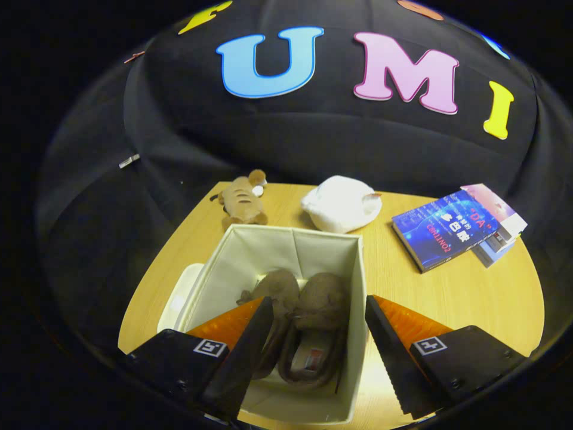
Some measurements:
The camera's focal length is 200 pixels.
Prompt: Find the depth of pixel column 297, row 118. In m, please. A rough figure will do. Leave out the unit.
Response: 0.54

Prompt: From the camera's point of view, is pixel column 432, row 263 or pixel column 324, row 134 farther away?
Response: pixel column 324, row 134

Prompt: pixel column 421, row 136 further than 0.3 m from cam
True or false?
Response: True.

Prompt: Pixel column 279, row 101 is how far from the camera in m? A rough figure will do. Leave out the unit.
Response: 0.51

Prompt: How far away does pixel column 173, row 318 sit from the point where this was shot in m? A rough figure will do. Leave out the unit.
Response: 0.33

